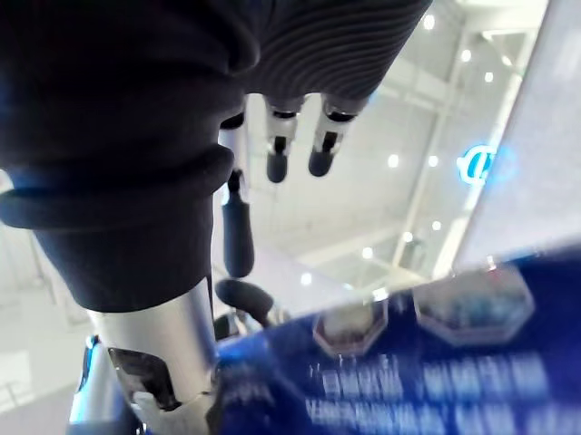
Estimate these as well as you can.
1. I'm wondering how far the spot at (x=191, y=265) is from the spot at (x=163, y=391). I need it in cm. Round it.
5
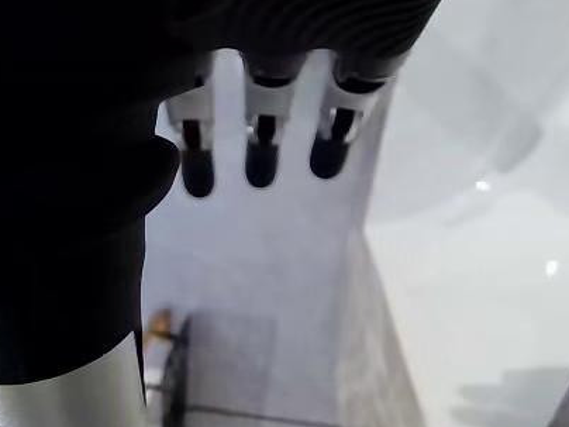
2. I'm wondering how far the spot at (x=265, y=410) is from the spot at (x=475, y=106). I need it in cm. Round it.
53
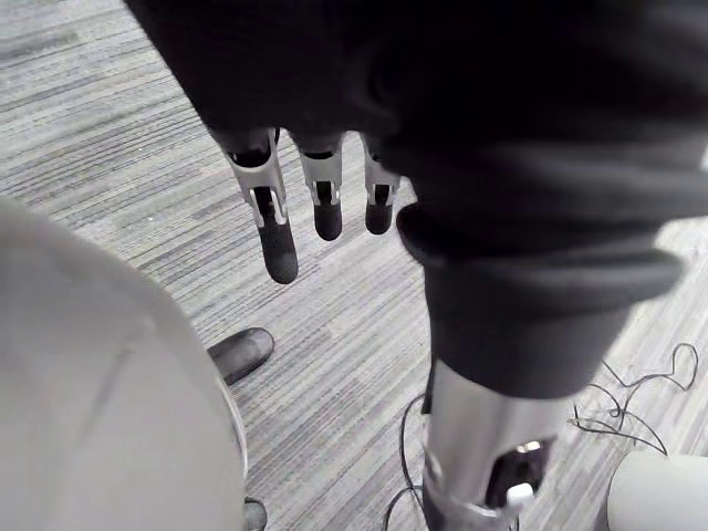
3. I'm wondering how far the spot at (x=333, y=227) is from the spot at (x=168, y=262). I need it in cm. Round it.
44
